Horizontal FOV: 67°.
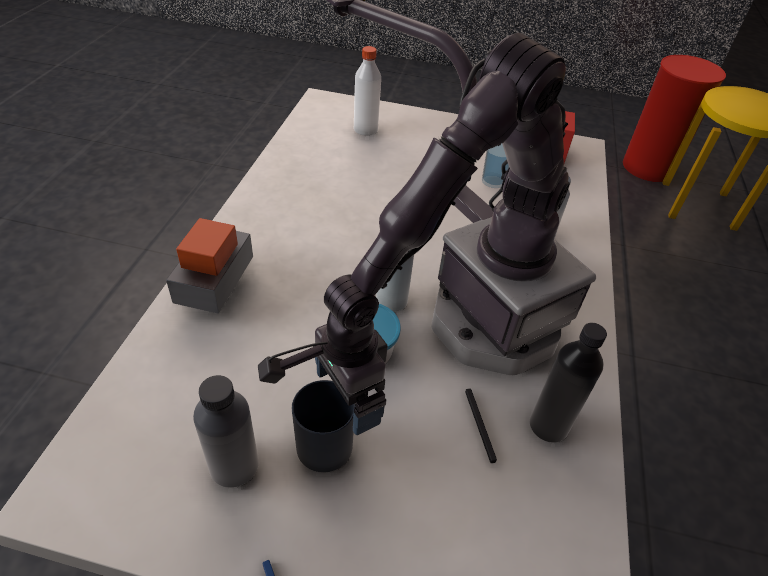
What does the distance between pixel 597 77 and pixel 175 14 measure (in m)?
2.61

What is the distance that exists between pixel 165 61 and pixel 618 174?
2.52m

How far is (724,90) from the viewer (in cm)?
237.6

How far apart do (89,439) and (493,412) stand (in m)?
0.64

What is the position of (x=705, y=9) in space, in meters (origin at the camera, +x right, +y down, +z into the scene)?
(1.644, -1.424, 2.989)

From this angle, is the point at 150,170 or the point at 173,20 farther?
the point at 173,20

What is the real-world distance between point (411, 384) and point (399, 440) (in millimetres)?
110

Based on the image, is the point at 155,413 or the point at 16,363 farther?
the point at 16,363

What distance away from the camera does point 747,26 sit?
14.084ft

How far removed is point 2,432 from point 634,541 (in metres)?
1.76

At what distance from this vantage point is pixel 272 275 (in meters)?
1.16

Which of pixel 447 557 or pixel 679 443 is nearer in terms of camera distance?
pixel 447 557

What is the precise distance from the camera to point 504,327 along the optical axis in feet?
3.10

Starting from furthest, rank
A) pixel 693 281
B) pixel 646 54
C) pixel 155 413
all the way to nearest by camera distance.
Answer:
pixel 646 54 → pixel 693 281 → pixel 155 413

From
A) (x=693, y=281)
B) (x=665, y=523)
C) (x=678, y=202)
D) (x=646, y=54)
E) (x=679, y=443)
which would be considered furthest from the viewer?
(x=646, y=54)

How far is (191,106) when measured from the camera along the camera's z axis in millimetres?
2973

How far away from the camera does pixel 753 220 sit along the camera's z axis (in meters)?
2.59

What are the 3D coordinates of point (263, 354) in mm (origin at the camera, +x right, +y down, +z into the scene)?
(-211, 116, 1023)

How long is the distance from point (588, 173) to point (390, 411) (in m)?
0.89

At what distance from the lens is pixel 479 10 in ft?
10.65

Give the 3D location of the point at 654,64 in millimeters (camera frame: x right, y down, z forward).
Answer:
(1493, -1234, 3226)

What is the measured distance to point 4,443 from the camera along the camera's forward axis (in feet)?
5.32

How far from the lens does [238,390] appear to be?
3.175 ft
